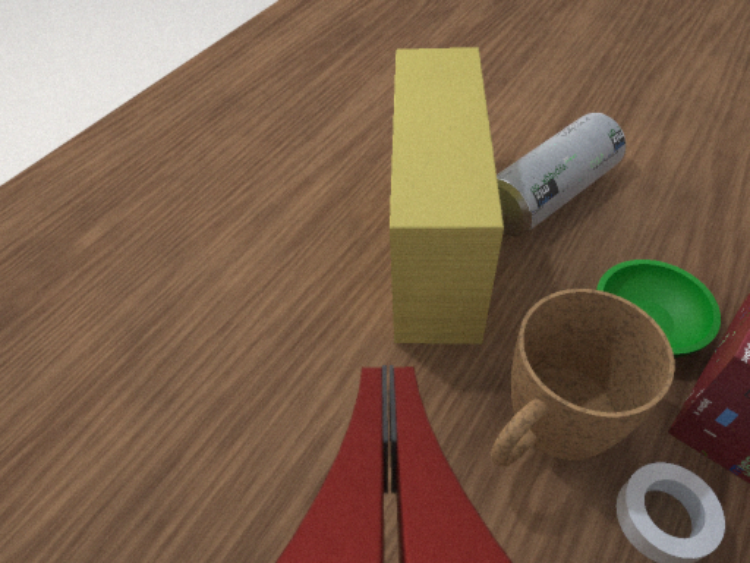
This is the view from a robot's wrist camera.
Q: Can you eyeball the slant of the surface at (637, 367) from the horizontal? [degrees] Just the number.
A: 86
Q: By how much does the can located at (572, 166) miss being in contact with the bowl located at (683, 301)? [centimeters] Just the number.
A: 7
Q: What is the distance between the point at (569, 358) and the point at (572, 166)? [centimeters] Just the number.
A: 16
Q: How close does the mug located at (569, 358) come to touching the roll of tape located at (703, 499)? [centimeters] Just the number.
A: 2
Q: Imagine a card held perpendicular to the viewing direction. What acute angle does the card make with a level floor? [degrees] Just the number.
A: 39
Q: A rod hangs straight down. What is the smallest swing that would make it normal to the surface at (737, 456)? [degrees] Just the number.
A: 90
